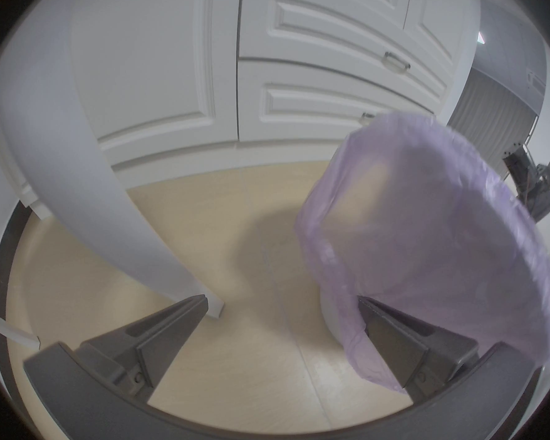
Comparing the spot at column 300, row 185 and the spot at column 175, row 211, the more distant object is the spot at column 300, row 185.
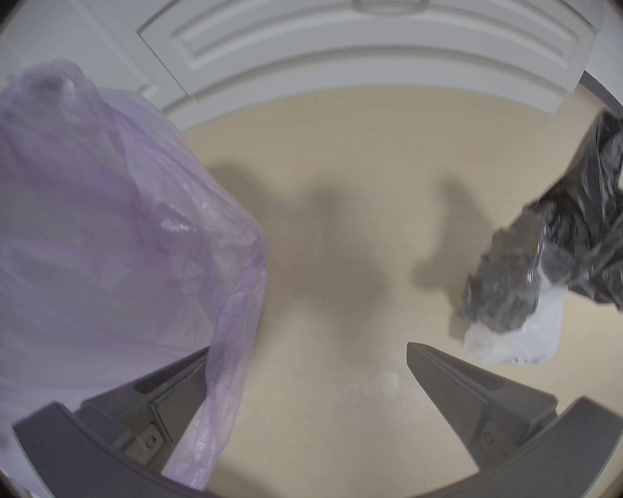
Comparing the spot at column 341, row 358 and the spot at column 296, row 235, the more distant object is the spot at column 296, row 235.
